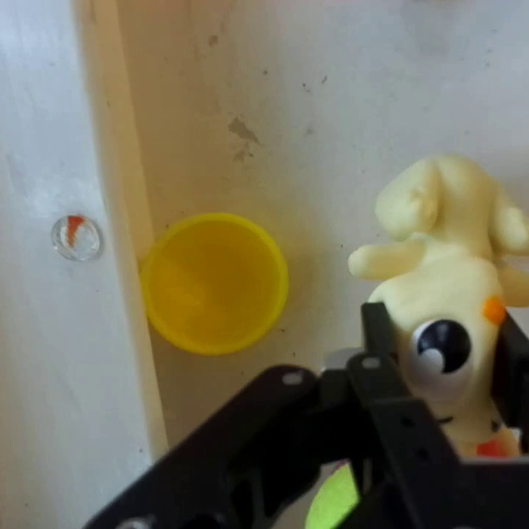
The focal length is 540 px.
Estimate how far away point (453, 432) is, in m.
0.154
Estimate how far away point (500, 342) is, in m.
0.146
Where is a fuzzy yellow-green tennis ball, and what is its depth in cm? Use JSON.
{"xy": [336, 497], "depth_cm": 20.0}
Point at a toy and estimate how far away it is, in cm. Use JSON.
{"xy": [454, 222], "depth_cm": 16.3}
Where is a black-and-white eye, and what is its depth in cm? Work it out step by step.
Location: (438, 362)
Edges: (432, 398), (448, 319)
Size in the image = sqrt((448 - 432)^2 + (398 - 319)^2) = 81 px
Actual size: about 2.2 cm
Depth = focal length * actual size / size in the image = 540 * 2.2 / 81 = 14.7 cm
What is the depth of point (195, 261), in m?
0.239
